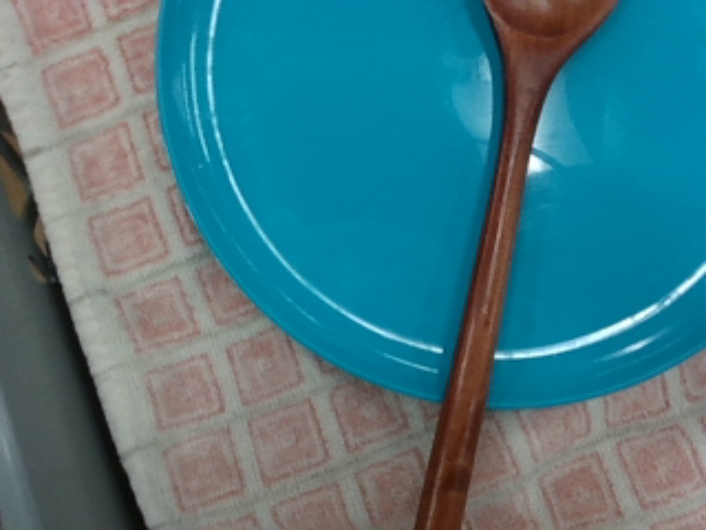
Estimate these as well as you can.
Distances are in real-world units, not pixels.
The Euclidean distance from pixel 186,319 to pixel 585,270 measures eleven centimetres.
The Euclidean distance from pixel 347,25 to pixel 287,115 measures three centimetres.
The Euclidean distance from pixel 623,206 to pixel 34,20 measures seventeen centimetres.
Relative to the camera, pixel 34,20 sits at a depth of nineteen centimetres.
